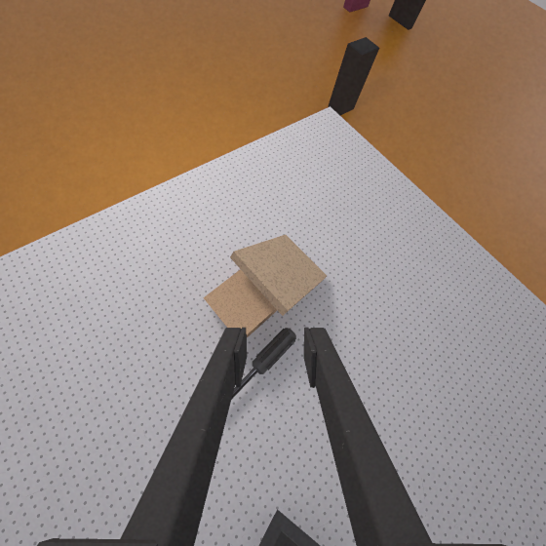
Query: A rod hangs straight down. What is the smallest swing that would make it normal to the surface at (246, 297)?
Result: approximately 0 deg
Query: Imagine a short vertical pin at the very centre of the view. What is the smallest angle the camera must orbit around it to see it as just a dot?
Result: approximately 21 deg
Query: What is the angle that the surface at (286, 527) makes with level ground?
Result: approximately 89 deg
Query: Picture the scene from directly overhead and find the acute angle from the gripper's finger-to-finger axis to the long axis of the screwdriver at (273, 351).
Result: approximately 45 deg
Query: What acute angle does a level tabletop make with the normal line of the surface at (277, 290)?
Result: approximately 56 deg
